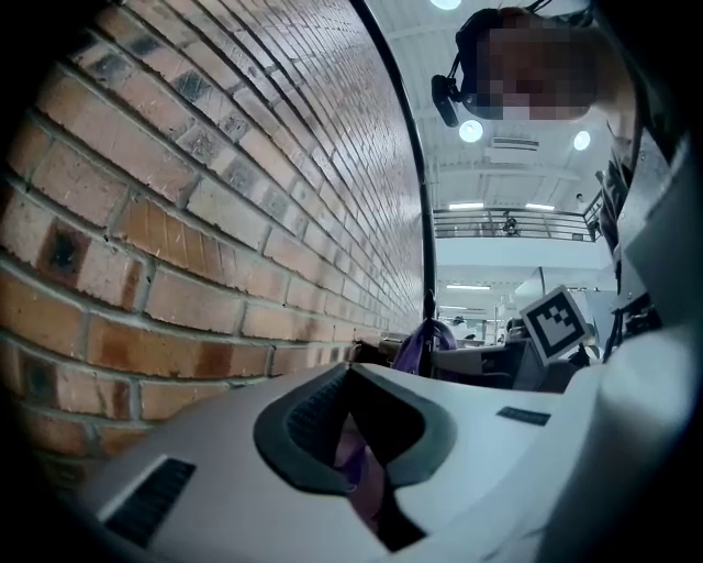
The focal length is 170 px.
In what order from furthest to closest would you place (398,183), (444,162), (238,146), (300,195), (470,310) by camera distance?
(470,310)
(444,162)
(398,183)
(300,195)
(238,146)

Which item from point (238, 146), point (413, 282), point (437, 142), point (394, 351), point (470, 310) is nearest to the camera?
point (238, 146)

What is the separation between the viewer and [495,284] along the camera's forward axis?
4030 millimetres

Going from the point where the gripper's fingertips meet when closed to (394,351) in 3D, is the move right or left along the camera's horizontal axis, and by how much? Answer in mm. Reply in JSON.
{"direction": "right", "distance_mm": 112}

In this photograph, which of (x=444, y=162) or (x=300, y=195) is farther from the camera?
(x=444, y=162)

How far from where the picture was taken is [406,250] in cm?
151.2

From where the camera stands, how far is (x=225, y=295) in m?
0.186

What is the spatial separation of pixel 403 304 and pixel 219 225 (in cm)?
143.9

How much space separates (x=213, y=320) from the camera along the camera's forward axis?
0.170 metres

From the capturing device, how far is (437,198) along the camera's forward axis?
16.894 feet

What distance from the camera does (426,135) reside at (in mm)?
3510

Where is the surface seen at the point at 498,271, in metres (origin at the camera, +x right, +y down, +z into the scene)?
(3.847, -0.255, 3.548)

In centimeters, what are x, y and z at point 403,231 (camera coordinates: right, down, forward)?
(43.7, -42.0, 134.7)

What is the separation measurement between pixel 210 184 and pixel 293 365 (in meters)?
0.327

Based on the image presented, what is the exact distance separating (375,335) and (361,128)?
0.915 metres

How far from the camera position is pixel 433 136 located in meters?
3.498

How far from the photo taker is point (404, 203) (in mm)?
1416

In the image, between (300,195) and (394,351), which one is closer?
(300,195)

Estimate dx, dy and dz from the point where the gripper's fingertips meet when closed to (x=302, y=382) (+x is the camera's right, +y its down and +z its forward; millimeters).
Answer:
(-35, 2, -29)

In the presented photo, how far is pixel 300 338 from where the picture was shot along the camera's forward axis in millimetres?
313

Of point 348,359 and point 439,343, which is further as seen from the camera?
point 348,359

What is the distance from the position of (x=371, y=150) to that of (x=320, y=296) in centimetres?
71.9

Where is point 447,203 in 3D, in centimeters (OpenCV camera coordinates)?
(348.8, -281.4, 527.3)

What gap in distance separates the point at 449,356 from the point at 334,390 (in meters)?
0.171

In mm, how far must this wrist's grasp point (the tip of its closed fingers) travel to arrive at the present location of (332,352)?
341

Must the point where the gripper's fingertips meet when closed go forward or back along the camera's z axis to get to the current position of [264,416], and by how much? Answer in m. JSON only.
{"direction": "back", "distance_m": 0.061}

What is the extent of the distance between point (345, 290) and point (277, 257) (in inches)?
9.69
